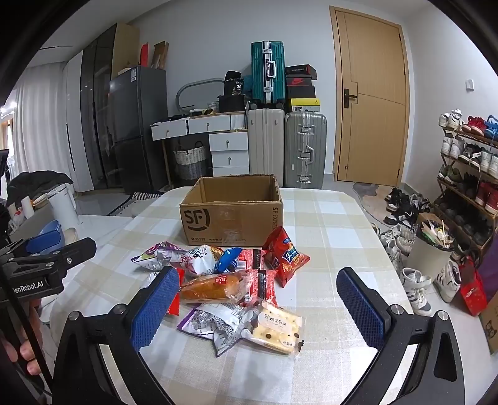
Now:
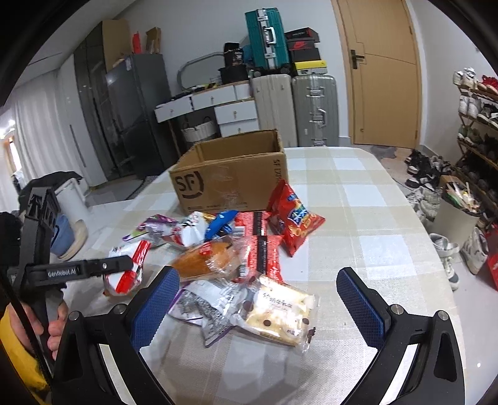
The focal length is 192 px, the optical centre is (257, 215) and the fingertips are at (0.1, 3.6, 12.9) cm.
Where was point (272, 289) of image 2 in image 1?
[271, 311]
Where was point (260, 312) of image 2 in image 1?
[263, 328]
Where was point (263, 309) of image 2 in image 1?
[265, 326]
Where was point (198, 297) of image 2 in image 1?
[214, 316]
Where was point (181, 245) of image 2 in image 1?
[193, 273]
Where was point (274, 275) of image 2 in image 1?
[271, 301]
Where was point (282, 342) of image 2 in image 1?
[279, 350]
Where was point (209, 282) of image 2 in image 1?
[222, 304]
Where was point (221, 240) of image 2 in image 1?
[234, 275]
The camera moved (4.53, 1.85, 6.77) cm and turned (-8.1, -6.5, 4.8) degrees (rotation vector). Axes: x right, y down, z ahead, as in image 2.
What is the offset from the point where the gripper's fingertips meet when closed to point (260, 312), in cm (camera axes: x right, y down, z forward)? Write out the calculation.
In image 1: (263, 328)
Lens distortion: large, but it mostly cancels out here
Corrected for the turn = (263, 328) rotated by (8.1, 6.5, -4.8) degrees = (292, 293)
Parallax in x = 292 - 260 = 32 px
Pixels from centre = 292 - 257 = 35 px
Depth = (focal length * move right - pixels from centre * move ahead) / parallax = (192 * 4.53 - 35 * 6.77) / 32 = (869.76 - 236.95) / 32 = 632.81 / 32 = 19.8 cm
Right of the camera ~ 0.3 cm
Down from the camera ~ 10.9 cm
Offset = (right, down, depth) - fingertips = (0.3, 10.9, 19.8) - (0.1, 3.6, 12.9) = (0.2, 7.3, 6.9) cm
Between the fingers? no
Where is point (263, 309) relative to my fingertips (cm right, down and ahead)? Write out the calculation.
In image 1: (265, 326)
Lens distortion: too large to triangulate
Depth ~ 19.3 cm
Right of the camera ~ 0.6 cm
Down from the camera ~ 10.3 cm
Offset = (right, down, depth) - fingertips = (0.6, 10.3, 19.3) - (0.1, 3.6, 12.9) = (0.5, 6.7, 6.4) cm
Between the fingers? no
